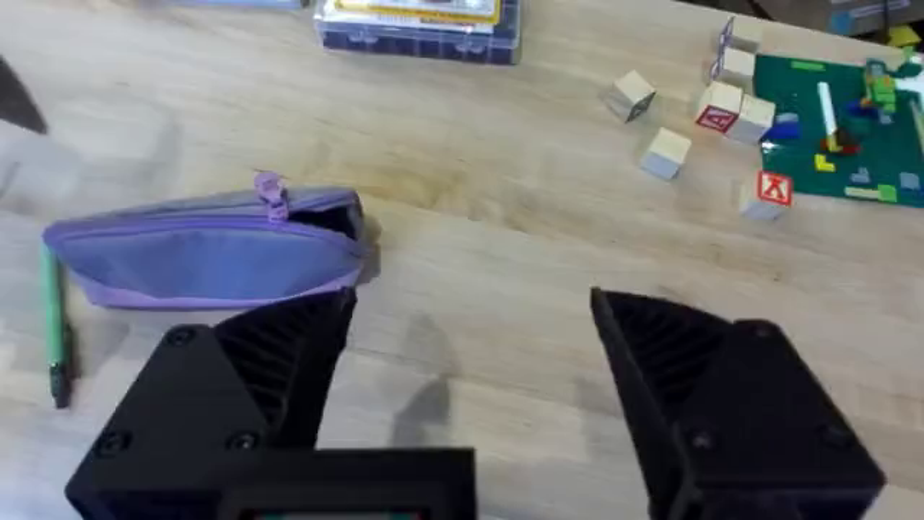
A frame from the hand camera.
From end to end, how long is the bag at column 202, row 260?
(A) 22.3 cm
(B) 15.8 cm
(A)
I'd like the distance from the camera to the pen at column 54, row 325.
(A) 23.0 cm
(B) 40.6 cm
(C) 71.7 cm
(B)
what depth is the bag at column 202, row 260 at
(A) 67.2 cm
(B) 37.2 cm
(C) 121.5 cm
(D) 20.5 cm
(B)
